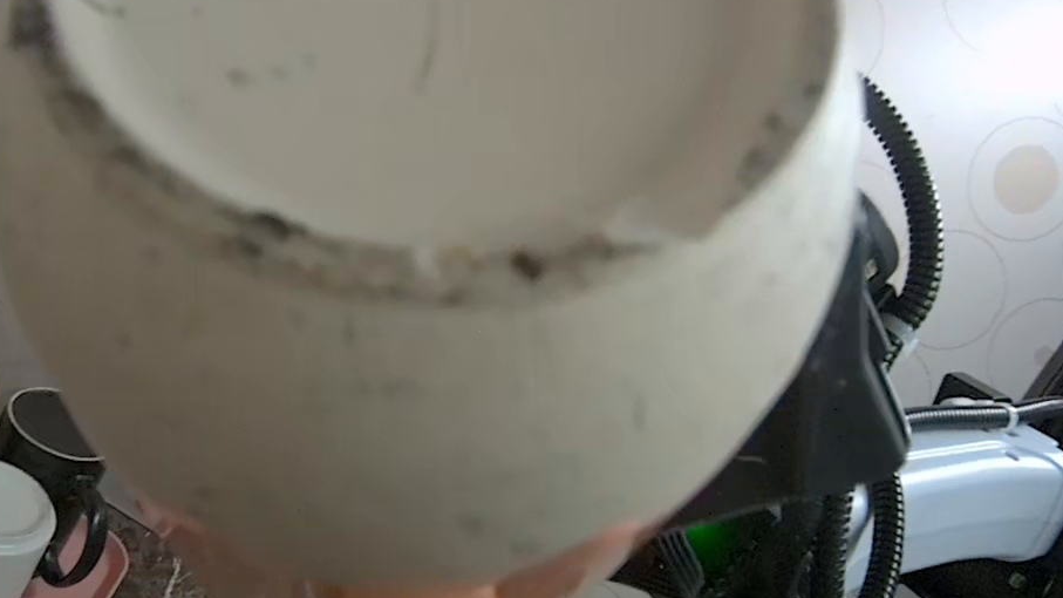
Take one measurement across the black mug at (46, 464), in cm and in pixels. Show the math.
Actual span ~ 12.5 cm
Edge pixels: (14, 393), (93, 568)
Span in pixels = sqrt((93 - 14)**2 + (568 - 393)**2) = 192 px
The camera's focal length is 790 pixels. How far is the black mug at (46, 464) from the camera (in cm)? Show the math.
Depth = focal length * actual span / span in pixels = 790 * 12.5 / 192 = 51.4 cm
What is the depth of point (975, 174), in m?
0.71
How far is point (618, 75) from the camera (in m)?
0.06
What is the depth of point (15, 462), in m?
0.53
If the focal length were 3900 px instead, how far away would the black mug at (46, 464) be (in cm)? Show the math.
Depth = focal length * actual span / span in pixels = 3900 * 12.5 / 192 = 253.9 cm
